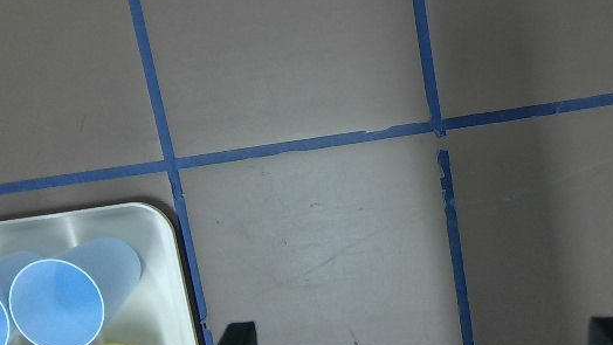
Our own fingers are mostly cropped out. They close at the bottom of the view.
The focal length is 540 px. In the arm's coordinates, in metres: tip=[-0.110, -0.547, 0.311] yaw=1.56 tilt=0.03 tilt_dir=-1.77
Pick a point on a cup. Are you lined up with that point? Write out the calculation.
Cup: at (63, 298)
Going straight down, the gripper lands at: (406, 163)
Gap right in the image: about -0.301 m
Gap up in the image: about -0.109 m
Image right, in the arm's axes = (cos(yaw), sin(yaw)) = (cos(1.56), sin(1.56)) = (0.011, 1.000)
Image up, in the arm's axes = (-sin(yaw), cos(yaw)) = (-1.000, 0.011)
Move = gap right * image right + gap up * image up = -0.301 * (0.011, 1.000) + (-0.109) * (-1.000, 0.011) = (0.106, -0.302) m
Goal = tip + move = (-0.110, -0.547) + (0.106, -0.302) = (-0.004, -0.849) m
Distance to move = sqrt(0.106^2 + (-0.302)^2) = 0.320 m
Lined up (within 0.02 m)? 0.320 >= 0.02, so no
